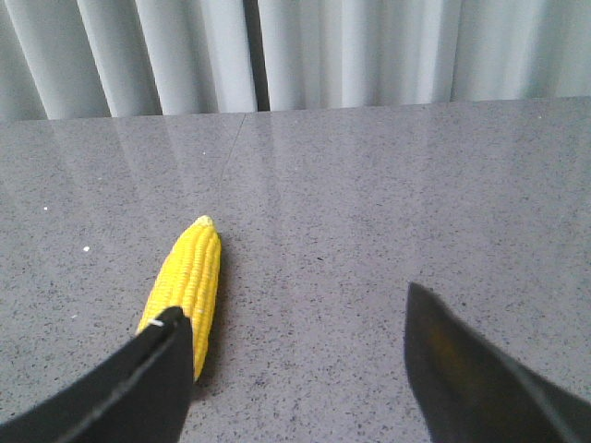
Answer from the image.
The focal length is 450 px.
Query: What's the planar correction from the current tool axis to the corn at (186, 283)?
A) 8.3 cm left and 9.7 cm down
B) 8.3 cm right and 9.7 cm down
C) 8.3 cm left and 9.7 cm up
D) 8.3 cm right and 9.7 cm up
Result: A)
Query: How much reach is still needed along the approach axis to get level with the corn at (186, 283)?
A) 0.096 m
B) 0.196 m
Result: B)
